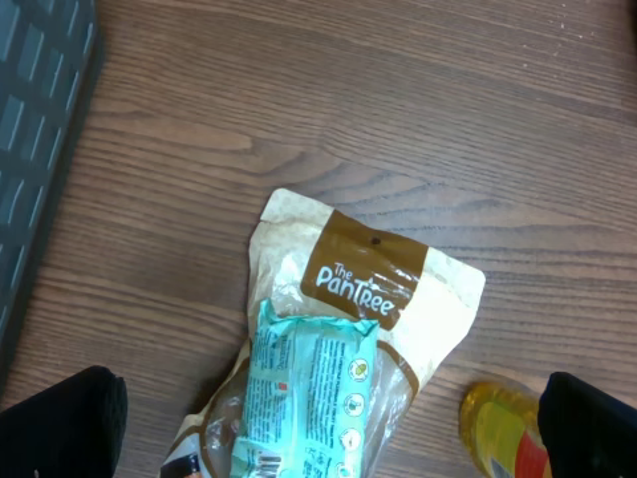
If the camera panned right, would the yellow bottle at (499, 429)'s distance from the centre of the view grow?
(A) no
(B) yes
(A) no
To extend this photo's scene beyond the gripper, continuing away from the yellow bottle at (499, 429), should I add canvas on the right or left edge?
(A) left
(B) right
(A) left
